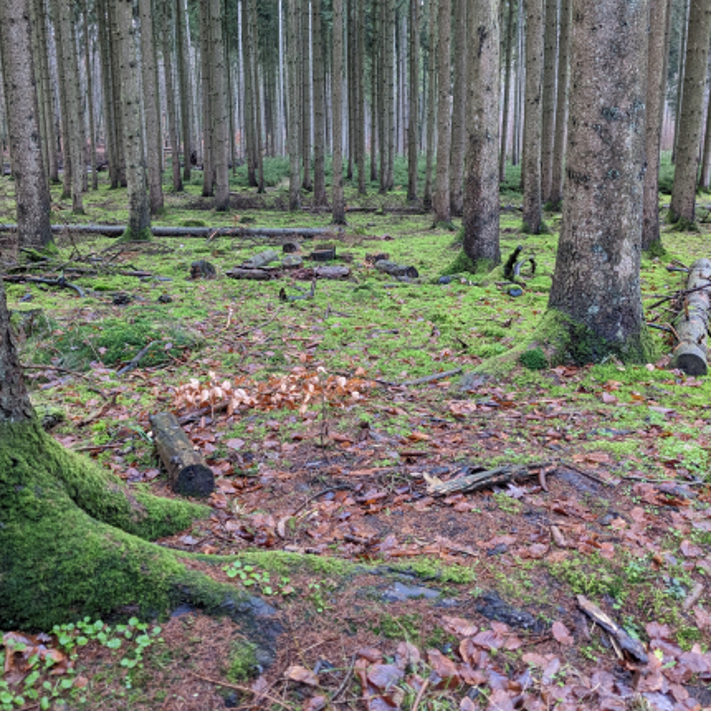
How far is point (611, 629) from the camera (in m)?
2.778
